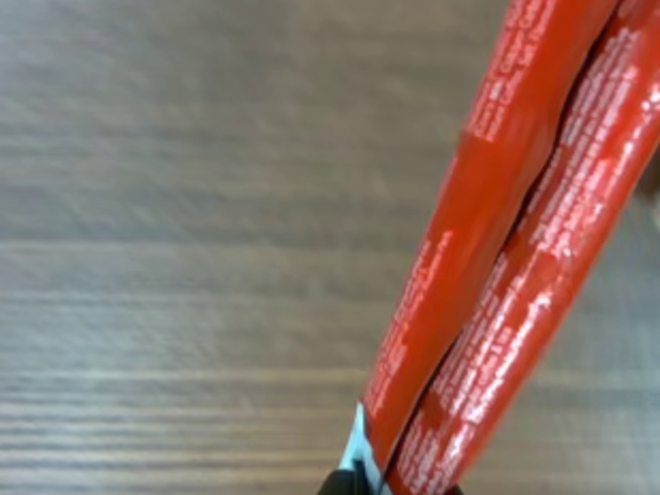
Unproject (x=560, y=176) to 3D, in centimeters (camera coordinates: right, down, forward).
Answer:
(2.4, -0.7, 7.0)

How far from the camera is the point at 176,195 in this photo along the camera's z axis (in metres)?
0.16

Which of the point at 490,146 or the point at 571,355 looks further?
the point at 571,355

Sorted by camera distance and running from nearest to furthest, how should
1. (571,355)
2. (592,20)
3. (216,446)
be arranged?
(592,20) < (571,355) < (216,446)

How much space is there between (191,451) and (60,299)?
0.05 meters

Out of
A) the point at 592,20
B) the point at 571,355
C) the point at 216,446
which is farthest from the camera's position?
the point at 216,446

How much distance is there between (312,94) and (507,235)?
3.44 inches

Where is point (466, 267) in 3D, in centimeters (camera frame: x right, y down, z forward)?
(1.5, 0.2, 7.5)

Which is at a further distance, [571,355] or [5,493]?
[5,493]

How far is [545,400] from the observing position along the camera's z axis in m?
0.17

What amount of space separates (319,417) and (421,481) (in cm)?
10.4

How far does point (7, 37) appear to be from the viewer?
15.3 centimetres

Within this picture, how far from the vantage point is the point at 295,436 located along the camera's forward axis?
0.19 meters

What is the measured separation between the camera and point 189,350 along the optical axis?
0.586 ft

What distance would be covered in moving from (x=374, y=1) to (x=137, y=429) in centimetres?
12.5

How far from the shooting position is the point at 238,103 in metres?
0.15

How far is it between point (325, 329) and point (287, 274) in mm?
17

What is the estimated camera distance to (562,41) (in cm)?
6.8

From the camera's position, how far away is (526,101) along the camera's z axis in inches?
2.74

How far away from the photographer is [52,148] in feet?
0.53

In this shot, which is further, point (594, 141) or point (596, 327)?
point (596, 327)

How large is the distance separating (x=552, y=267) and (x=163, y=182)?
4.34 inches

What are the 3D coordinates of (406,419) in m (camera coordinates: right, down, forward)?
(0.009, 0.020, 0.080)
